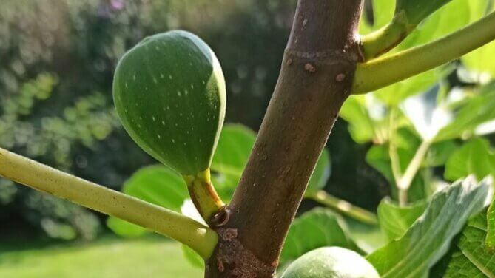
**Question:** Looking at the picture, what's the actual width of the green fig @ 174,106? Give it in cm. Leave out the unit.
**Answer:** 2.8

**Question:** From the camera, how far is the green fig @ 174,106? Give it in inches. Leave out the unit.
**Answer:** 10.9

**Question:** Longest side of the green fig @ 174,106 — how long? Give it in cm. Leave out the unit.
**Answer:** 5.0

